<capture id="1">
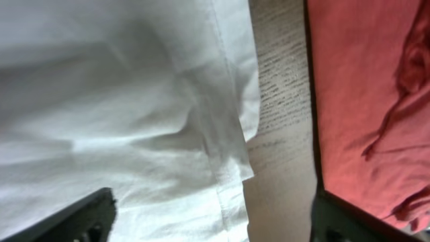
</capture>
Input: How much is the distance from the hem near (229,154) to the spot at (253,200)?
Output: 2.5 inches
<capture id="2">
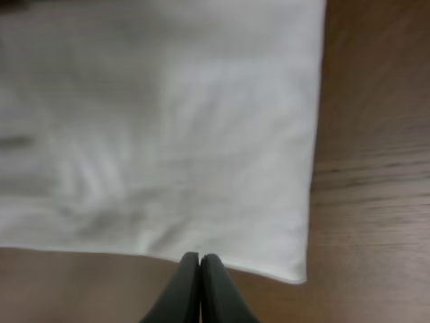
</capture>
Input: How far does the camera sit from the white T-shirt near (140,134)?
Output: 7.0 inches
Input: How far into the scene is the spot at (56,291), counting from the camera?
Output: 9.9 inches
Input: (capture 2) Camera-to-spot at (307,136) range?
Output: 6.3 inches
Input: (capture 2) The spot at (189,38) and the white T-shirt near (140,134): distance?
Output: 2.5 inches
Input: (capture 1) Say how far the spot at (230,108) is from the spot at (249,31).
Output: 1.6 inches
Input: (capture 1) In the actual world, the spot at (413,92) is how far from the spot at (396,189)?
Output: 5.4 inches
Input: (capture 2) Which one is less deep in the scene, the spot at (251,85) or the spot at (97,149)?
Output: the spot at (251,85)
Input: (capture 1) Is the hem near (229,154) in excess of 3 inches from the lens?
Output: yes
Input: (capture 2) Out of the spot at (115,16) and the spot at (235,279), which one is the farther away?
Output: the spot at (235,279)
